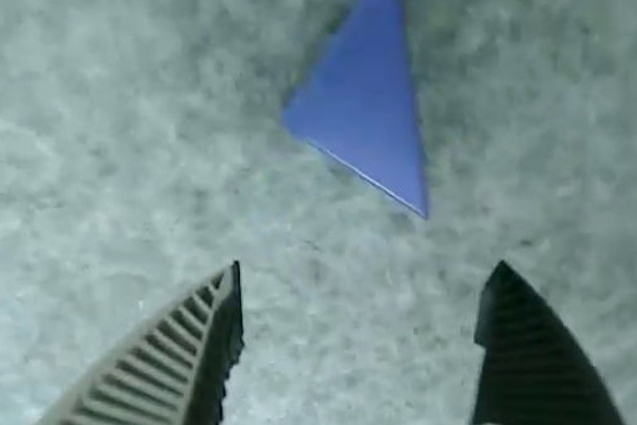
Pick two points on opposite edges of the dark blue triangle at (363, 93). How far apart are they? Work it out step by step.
True size ≈ 3.5 cm
Endpoints: (287, 103), (413, 87)
Size in the image = √((413 − 287)² + (103 − 87)²) = 127 px
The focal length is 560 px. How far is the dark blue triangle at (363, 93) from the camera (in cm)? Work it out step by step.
Distance = focal length × true size / size in the image = 560 × 3.5 / 127 = 15.4 cm
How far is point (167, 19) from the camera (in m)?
0.157
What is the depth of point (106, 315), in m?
0.185
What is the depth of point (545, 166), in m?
0.168
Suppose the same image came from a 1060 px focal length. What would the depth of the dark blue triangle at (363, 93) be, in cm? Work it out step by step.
Distance = focal length × true size / size in the image = 1060 × 3.5 / 127 = 29.2 cm
